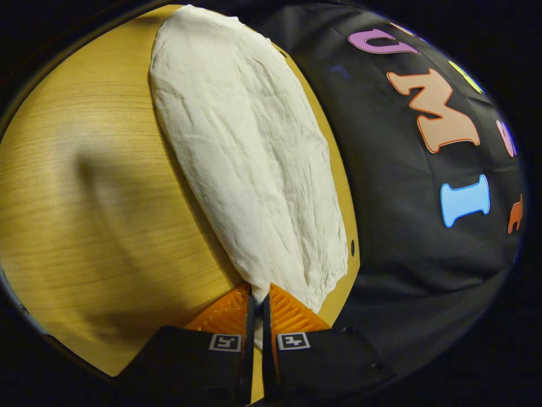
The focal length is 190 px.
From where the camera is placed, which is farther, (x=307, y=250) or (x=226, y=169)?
(x=307, y=250)

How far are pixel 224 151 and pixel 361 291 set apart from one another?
2.844 ft

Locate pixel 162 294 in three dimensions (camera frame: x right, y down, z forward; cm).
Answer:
(-5.7, 5.6, 7.3)

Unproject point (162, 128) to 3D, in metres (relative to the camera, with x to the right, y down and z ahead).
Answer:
(-0.065, -0.053, 0.087)

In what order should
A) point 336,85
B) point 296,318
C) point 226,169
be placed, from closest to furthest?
1. point 296,318
2. point 226,169
3. point 336,85

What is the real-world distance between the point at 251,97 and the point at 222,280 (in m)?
0.201

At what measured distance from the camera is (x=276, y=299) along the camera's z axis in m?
0.108

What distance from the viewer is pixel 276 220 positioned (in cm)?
16.2

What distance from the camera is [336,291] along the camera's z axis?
36.1 cm

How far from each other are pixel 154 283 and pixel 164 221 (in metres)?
0.039

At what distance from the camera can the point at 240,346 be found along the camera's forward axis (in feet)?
0.174

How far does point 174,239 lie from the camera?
0.289 feet

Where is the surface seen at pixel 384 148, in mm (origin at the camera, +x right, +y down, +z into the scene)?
(453, -245, 592)

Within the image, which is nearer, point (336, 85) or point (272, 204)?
point (272, 204)

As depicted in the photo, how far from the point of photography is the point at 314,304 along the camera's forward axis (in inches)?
8.16

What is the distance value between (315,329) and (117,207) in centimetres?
12.1

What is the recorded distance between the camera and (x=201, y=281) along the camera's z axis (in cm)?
9.6

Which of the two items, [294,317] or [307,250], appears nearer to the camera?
[294,317]

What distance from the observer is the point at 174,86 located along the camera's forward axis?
0.081 metres

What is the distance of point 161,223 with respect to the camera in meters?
0.084

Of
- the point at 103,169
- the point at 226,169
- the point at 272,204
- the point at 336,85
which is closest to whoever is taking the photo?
the point at 103,169

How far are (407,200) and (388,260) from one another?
28.0cm

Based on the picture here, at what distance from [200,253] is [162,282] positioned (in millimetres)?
31
